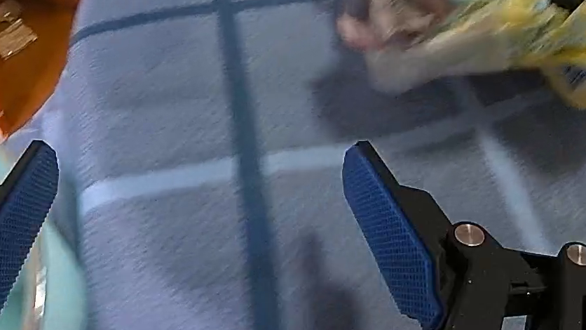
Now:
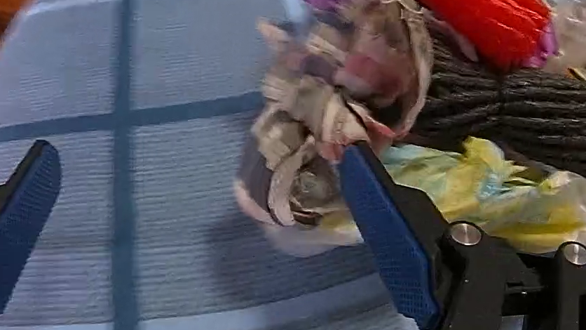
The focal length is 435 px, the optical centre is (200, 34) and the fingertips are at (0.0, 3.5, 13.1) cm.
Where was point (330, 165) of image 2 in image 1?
out of view
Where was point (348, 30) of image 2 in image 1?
out of view
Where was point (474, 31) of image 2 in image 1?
out of view
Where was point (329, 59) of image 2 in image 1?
out of view
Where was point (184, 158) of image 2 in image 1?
[282, 31]
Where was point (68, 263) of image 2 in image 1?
[190, 112]
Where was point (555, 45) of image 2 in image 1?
out of view
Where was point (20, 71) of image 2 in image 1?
out of view
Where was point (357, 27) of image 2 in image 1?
out of view
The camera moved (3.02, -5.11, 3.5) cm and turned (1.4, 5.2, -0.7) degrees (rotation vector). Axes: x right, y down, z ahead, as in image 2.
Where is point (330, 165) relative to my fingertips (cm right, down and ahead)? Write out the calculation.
Same point in image 1: out of view, so can't triangulate
Depth: about 12.3 cm
Right of the camera: about 3.9 cm
Down from the camera: about 4.0 cm
Offset = (right, down, depth) - fingertips = (3.9, 4.0, 12.3) - (0.0, 3.5, 13.1) = (3.9, 0.5, -0.8) cm
Would the fingertips close on that exact spot? maybe
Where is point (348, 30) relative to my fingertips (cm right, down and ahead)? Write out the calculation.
Same point in image 1: out of view, so can't triangulate
Depth: about 14.4 cm
Right of the camera: about 5.1 cm
Down from the camera: about -0.1 cm
Offset = (right, down, depth) - fingertips = (5.1, -0.1, 14.4) - (0.0, 3.5, 13.1) = (5.1, -3.6, 1.3) cm
Would the fingertips close on that exact spot? no
